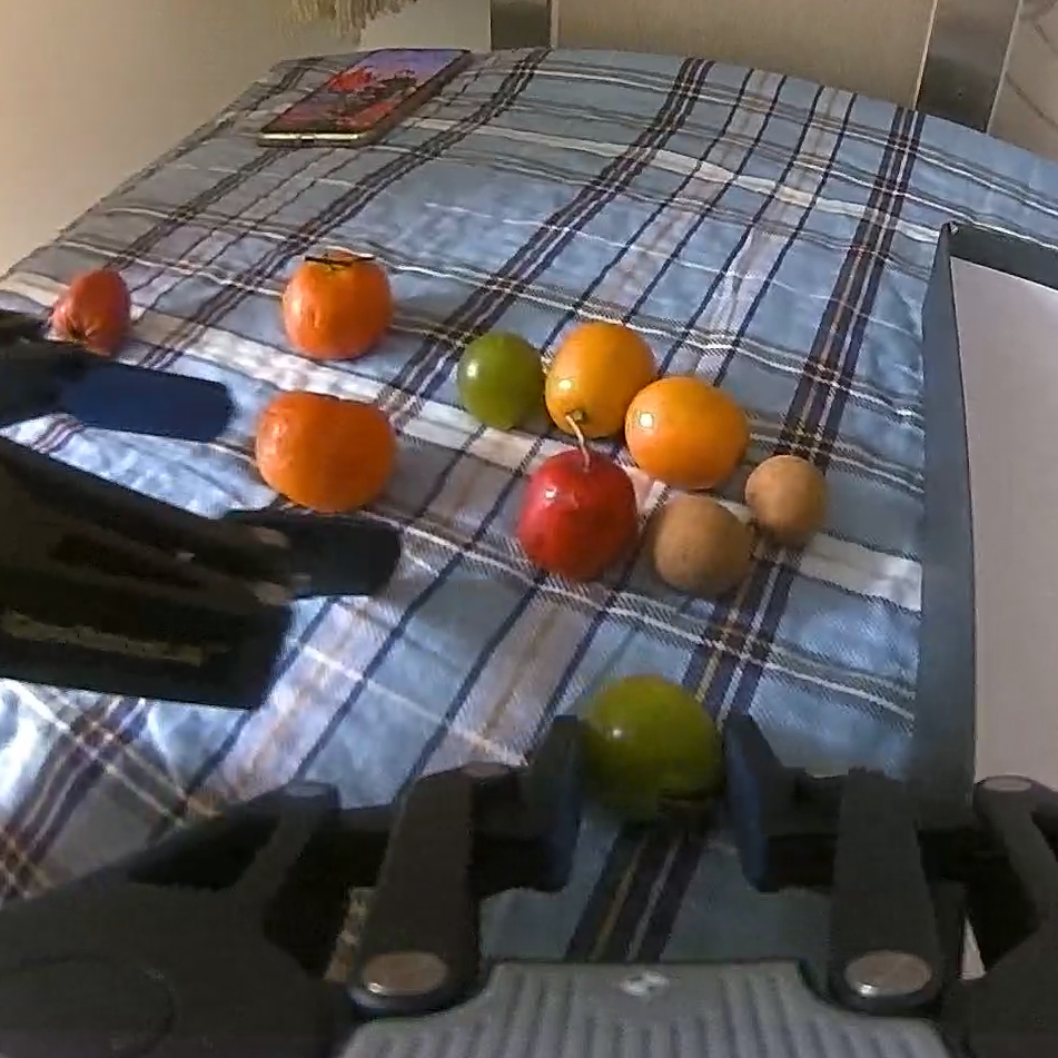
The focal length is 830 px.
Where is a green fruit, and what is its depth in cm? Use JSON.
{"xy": [502, 369], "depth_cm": 24.2}
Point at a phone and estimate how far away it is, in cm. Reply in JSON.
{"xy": [378, 88], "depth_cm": 44.5}
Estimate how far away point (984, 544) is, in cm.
22.5
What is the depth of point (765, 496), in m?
0.219
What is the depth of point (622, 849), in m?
0.159
